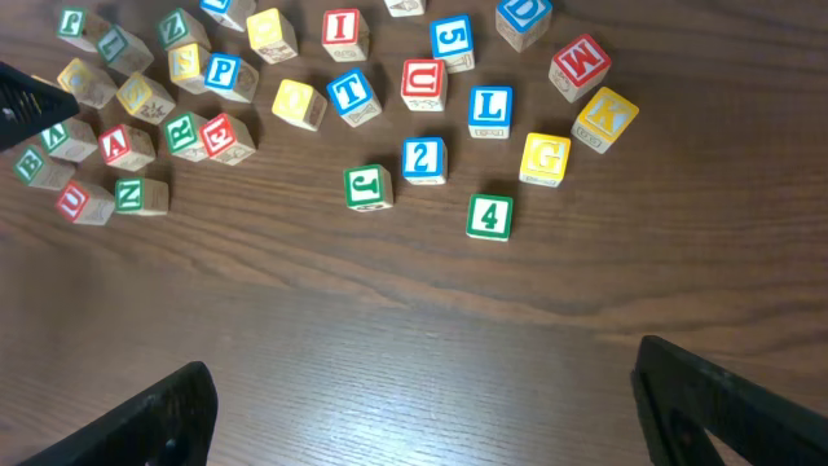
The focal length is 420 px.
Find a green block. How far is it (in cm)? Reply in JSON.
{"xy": [489, 207], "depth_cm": 30.2}
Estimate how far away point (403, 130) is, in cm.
35.3
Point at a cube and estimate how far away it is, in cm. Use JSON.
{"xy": [369, 192], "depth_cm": 32.2}
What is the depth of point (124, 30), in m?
0.394
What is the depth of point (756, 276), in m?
0.290
